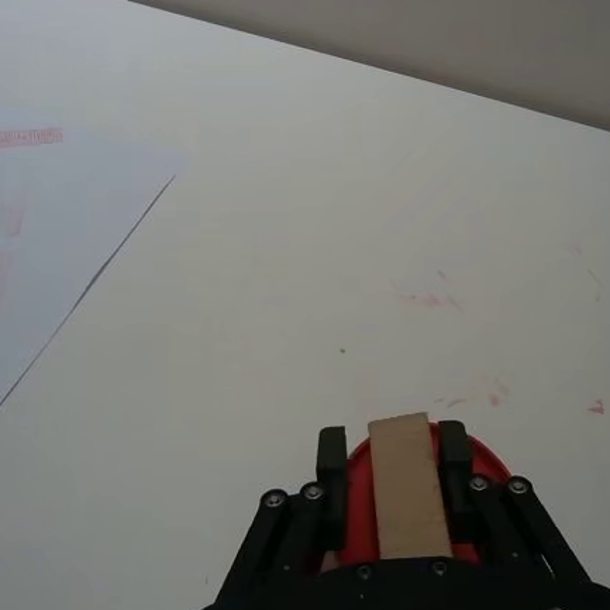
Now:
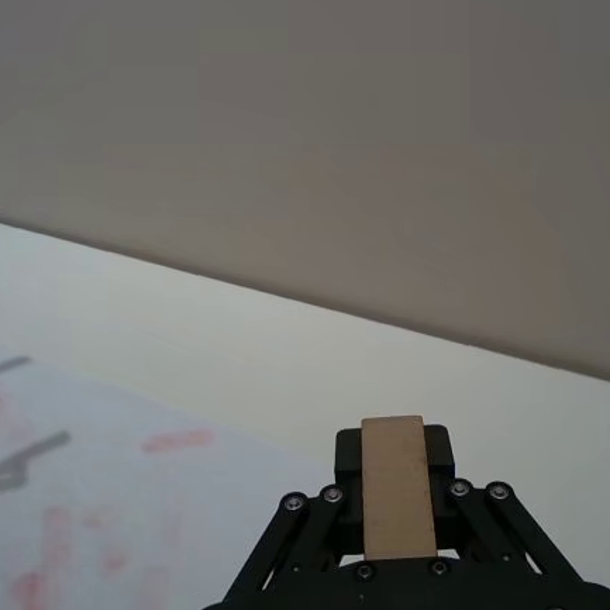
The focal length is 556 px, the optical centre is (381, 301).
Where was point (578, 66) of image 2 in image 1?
out of view
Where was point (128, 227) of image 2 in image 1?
out of view
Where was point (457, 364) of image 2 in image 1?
[353, 75]
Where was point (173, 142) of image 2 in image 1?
out of view
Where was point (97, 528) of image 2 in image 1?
out of view
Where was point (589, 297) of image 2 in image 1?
[502, 0]
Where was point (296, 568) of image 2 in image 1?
on the gripper
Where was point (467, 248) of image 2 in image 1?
out of view
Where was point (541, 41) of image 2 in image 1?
out of view
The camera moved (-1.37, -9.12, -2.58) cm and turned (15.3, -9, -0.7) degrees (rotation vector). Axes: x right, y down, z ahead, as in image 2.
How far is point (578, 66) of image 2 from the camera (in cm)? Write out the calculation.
In image 1: out of view, so can't triangulate
Depth by eye ≈ 32.0 cm
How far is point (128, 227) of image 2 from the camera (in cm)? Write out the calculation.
In image 1: out of view, so can't triangulate
Depth by eye ≈ 50.3 cm
